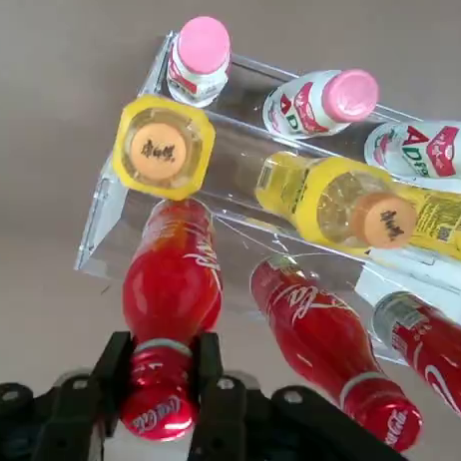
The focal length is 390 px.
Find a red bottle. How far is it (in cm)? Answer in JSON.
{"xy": [320, 333], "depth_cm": 21.2}
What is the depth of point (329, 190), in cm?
24.4
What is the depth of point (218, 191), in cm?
50.7
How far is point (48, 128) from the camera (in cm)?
49.4
